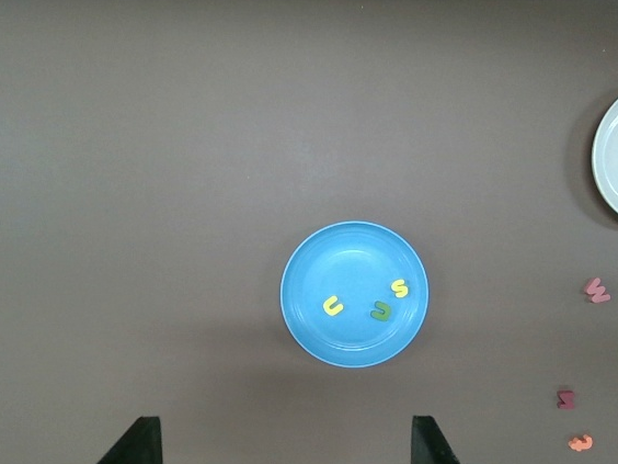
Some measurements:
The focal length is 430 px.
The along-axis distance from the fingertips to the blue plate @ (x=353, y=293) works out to 42.2 centimeters.
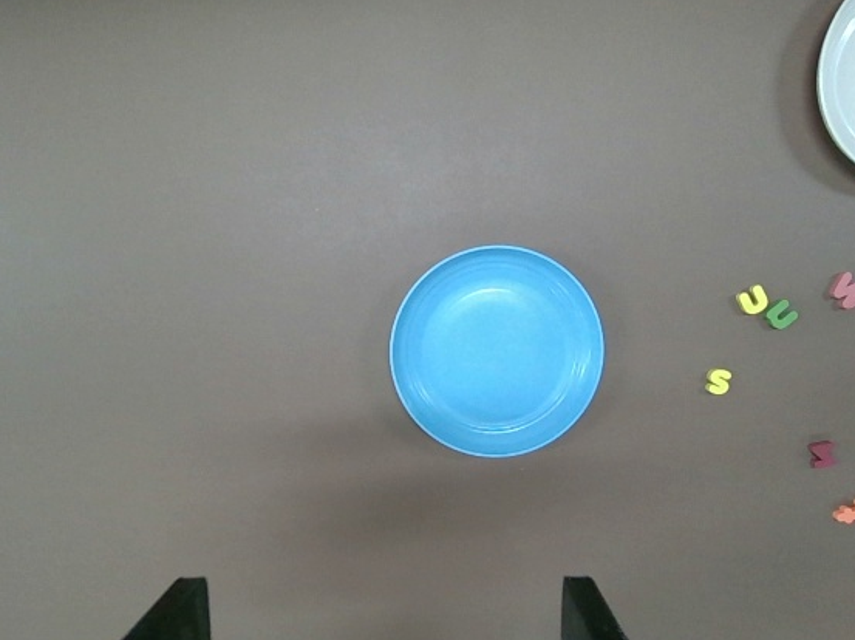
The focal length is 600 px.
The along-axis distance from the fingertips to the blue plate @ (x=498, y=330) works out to 41.1 centimeters.
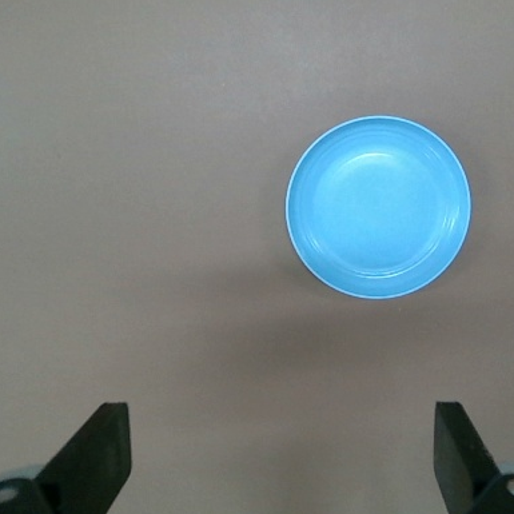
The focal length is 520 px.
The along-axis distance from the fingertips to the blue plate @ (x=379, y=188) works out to 41.1 centimeters.
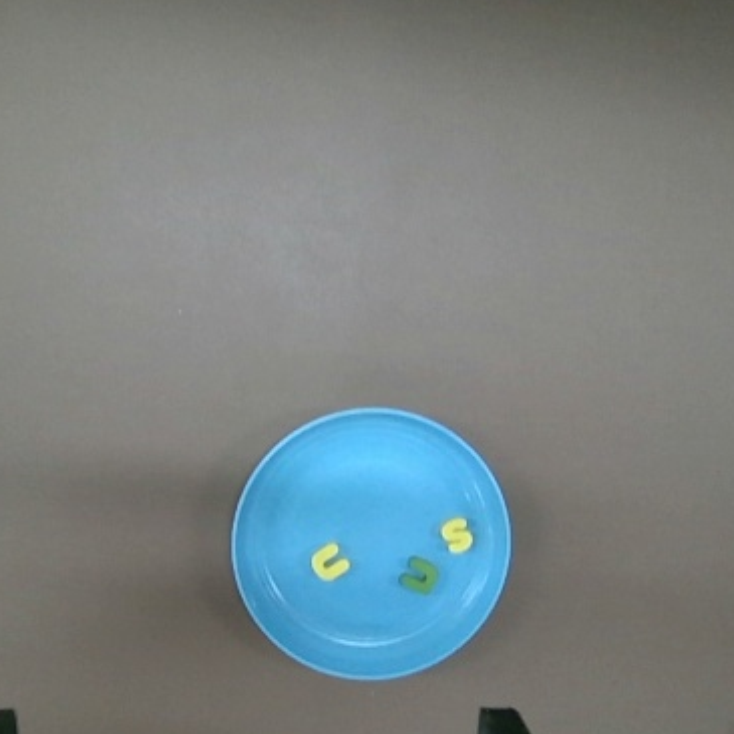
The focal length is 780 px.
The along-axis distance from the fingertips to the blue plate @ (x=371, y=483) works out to 40.2 centimeters.
